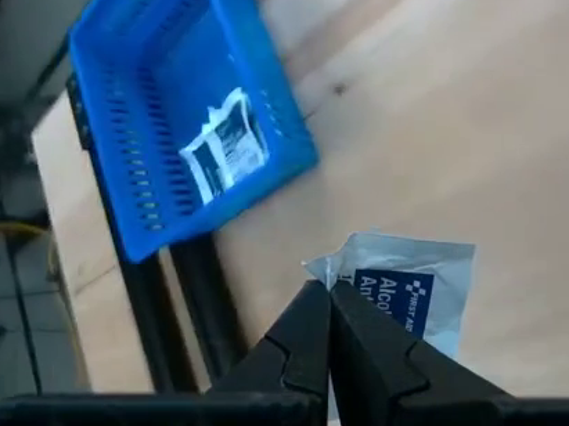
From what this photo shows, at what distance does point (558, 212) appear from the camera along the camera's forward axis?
16.9 centimetres

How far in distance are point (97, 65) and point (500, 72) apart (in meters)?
0.224

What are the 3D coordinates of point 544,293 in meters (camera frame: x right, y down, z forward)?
(0.100, 0.031, 0.171)

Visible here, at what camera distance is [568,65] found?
168 millimetres

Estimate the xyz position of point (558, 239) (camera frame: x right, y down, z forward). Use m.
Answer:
(0.104, 0.010, 0.168)

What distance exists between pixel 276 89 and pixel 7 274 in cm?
185.7

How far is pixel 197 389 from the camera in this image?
269 mm

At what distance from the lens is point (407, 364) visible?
0.065m

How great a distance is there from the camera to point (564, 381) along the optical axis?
166mm

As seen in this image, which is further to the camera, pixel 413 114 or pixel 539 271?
pixel 413 114

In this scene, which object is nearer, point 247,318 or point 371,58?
point 371,58

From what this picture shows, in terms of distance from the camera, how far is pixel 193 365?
0.273 meters

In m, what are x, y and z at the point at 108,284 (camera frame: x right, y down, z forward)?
(-0.135, 0.055, 0.342)

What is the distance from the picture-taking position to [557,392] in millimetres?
167

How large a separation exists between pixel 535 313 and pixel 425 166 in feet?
0.244

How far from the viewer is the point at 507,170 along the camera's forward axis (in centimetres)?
18.0

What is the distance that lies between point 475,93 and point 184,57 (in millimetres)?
180

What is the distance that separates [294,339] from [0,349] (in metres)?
2.048

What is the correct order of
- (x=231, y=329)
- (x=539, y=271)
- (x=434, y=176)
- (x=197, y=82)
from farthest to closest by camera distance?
(x=197, y=82), (x=231, y=329), (x=434, y=176), (x=539, y=271)

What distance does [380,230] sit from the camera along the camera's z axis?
0.694 ft

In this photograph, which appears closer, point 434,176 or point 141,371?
point 434,176

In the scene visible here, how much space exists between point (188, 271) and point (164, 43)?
0.148 metres

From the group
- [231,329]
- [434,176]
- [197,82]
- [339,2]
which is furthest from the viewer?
[197,82]
